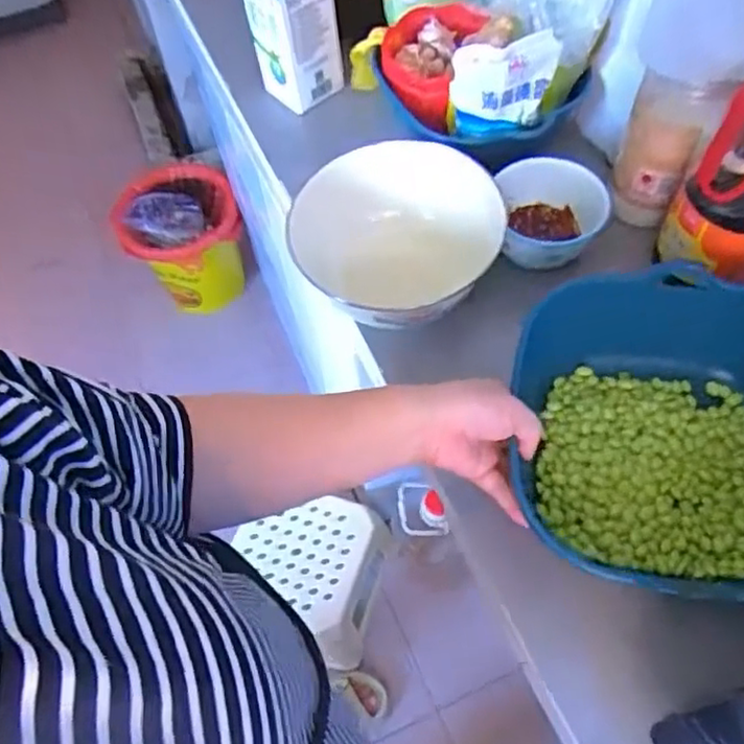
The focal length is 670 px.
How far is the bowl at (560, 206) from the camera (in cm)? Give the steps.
Edges: (503, 206), (611, 206)
Actual size ≈ 10.9 cm
Size in the image = 611 - 503 = 108 px
Depth = focal length · actual size / size in the image = 670 · 10.9 / 108 = 67.6 cm
